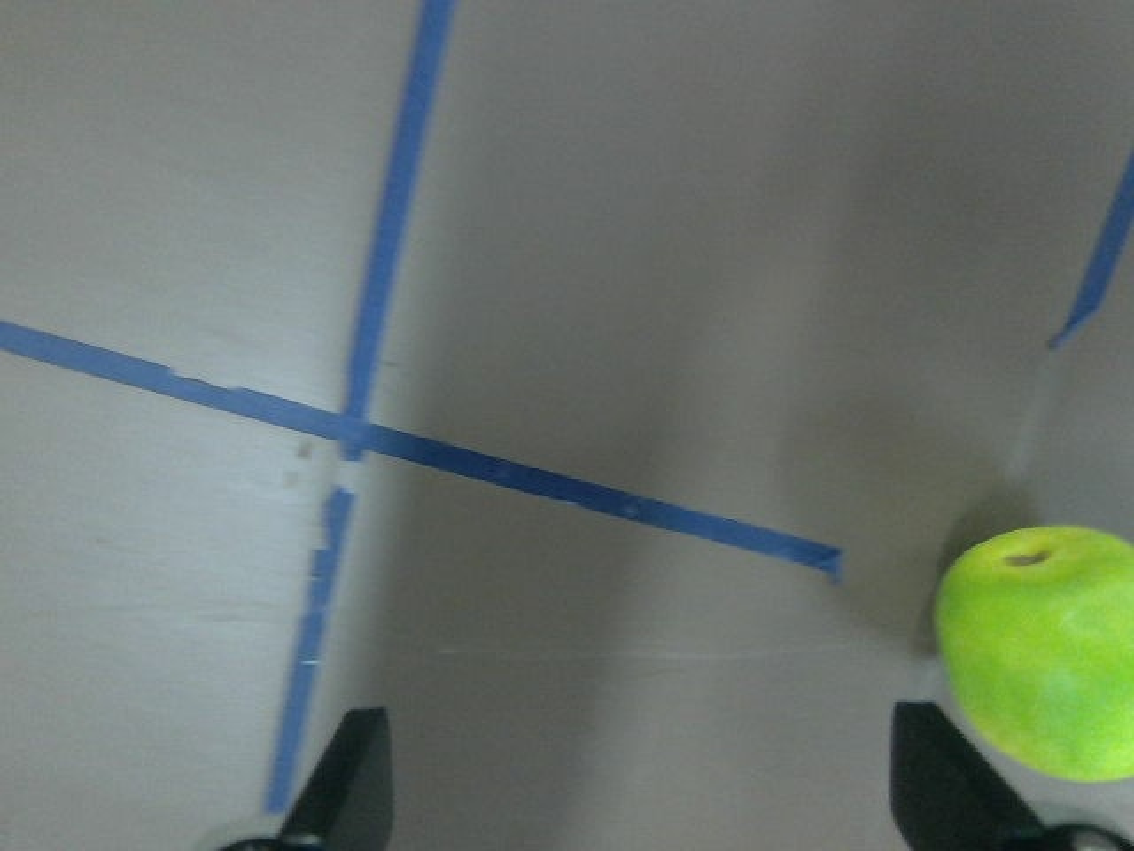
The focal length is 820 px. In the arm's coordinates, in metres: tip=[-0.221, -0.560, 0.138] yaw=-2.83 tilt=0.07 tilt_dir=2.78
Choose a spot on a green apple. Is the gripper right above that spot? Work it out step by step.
Green apple: pixel (1033, 610)
Where the gripper would land: (586, 523)
Offset right in the image ≈ 0.140 m
Offset up in the image ≈ -0.019 m
Image right, in the arm's axes = (cos(yaw), sin(yaw)) = (cos(-2.83), sin(-2.83)) = (-0.952, -0.307)
Image up, in the arm's axes = (-sin(yaw), cos(yaw)) = (0.307, -0.952)
Move = offset right × image right + offset up × image up = 0.140 × (-0.952, -0.307) + (-0.019) × (0.307, -0.952) = (-0.139, -0.025) m
Goal = tip + move = (-0.221, -0.560) + (-0.139, -0.025) = (-0.360, -0.585) m
Length of the move = √((-0.139)² + (-0.025)²) = 0.141 m
Lined up (within 0.02 m)? 0.141 ≥ 0.02, so no
